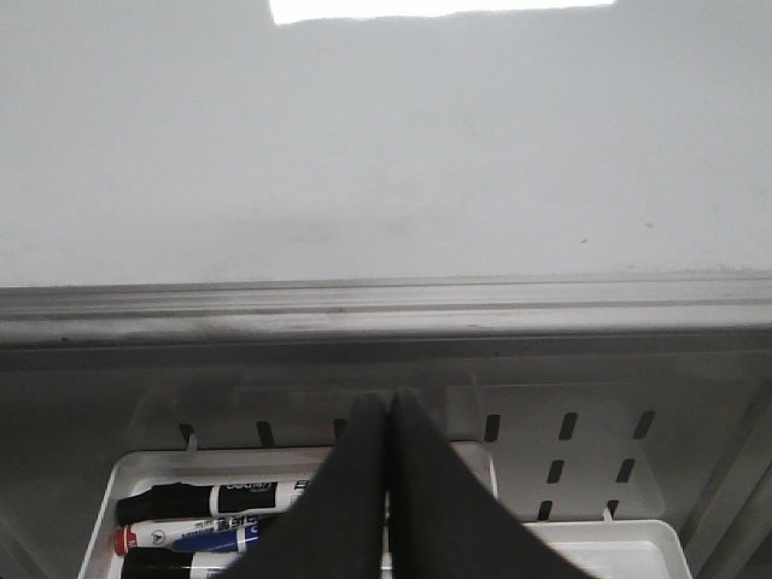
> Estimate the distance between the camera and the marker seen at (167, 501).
In camera coordinates, the marker seen at (167, 501) has a depth of 30.3 cm.
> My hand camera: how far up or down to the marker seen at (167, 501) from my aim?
In the tool frame, the up-or-down offset from the tool line to the marker seen at (167, 501) is 14.2 cm down.
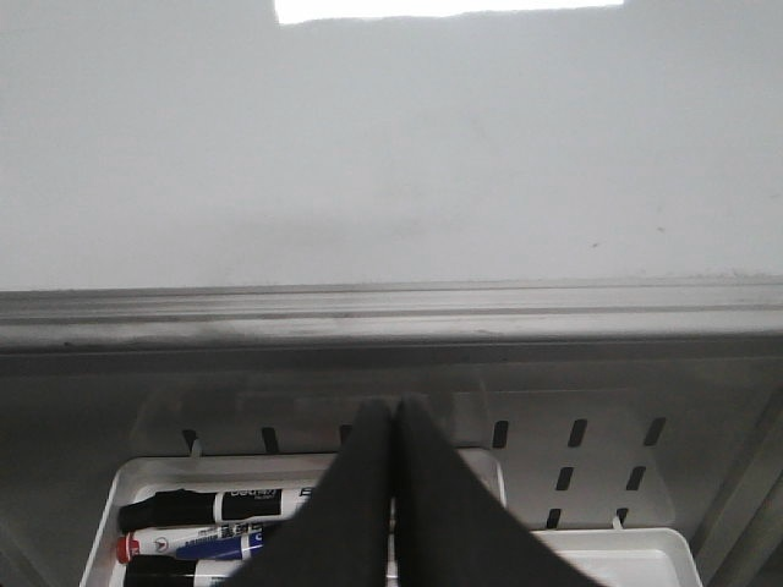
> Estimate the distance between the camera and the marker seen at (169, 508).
In camera coordinates, the marker seen at (169, 508) has a depth of 30.3 cm.
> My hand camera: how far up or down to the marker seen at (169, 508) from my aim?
In the tool frame, the up-or-down offset from the tool line to the marker seen at (169, 508) is 14.2 cm down.
